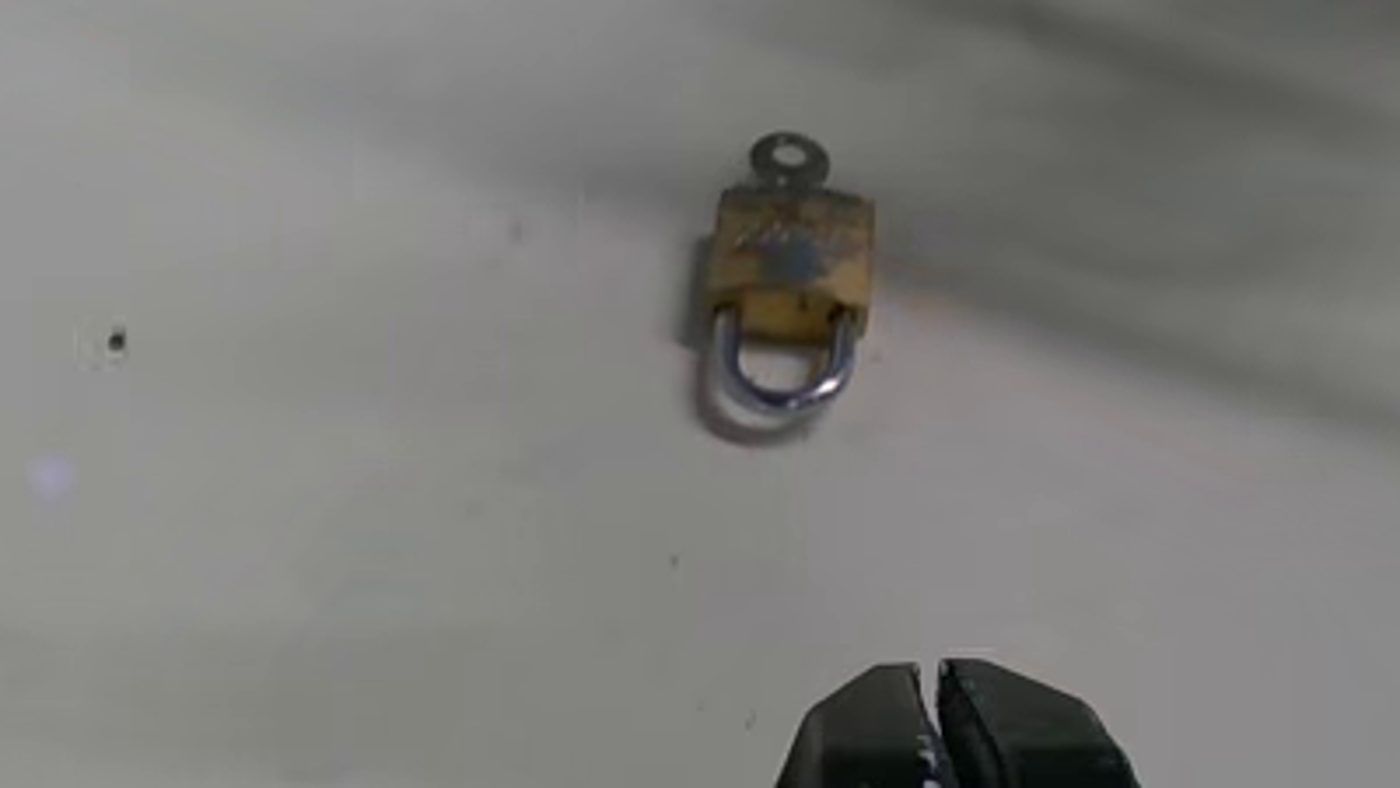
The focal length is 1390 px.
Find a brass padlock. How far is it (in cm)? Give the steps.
Pixel: (789, 253)
Opposite edges: (707, 263), (869, 290)
Size in pixels = √((869 - 707)² + (290 - 263)²) = 164 px
True size ≈ 2.3 cm
Distance from the camera = focal length × true size / size in pixels = 1390 × 2.3 / 164 = 19.5 cm
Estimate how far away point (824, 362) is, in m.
0.192
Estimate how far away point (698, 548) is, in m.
0.175
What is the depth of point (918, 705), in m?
0.084
